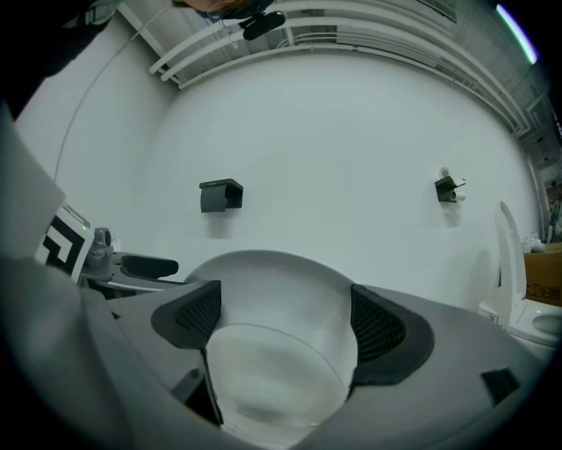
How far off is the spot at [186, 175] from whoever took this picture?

About 761 millimetres from the camera.

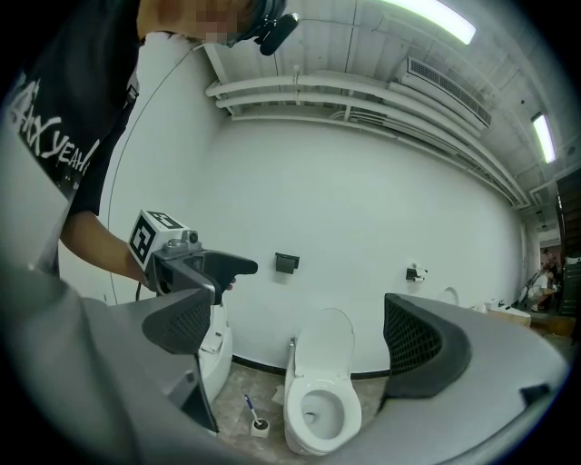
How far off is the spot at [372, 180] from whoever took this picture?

About 1232 millimetres from the camera.

